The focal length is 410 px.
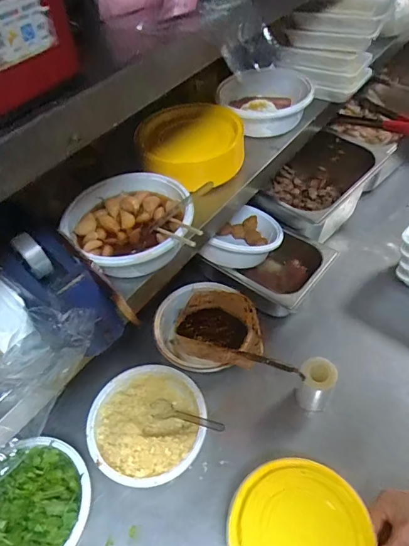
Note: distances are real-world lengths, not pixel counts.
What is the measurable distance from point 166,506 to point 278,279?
0.45 meters

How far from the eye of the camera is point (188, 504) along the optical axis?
1.876ft

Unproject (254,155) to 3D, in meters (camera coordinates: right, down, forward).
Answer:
(0.084, -0.197, 0.686)

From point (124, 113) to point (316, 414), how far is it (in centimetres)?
53.8

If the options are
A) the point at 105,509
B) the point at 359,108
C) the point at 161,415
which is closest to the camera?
the point at 105,509

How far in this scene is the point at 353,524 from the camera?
19.30 inches

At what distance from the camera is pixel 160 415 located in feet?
2.10

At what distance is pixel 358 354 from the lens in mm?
697

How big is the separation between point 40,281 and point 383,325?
65.5cm

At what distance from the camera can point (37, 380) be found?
43.8cm

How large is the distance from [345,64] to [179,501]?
2.473 feet

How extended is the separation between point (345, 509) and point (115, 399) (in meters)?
0.35

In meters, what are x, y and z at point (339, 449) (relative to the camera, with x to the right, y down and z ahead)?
(0.210, 0.275, 0.635)

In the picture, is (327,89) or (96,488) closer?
(96,488)

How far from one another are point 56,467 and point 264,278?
0.49 meters

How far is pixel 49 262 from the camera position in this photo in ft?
1.50

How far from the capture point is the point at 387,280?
0.79 m

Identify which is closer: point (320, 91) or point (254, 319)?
point (254, 319)

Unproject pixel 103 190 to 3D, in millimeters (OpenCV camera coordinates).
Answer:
(-143, -117, 577)

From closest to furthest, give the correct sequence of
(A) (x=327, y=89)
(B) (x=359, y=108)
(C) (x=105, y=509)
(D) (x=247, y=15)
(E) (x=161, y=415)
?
(D) (x=247, y=15) → (C) (x=105, y=509) → (E) (x=161, y=415) → (A) (x=327, y=89) → (B) (x=359, y=108)

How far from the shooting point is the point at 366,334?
2.360 feet

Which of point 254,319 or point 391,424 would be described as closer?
point 254,319

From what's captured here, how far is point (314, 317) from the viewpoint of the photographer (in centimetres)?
72.9
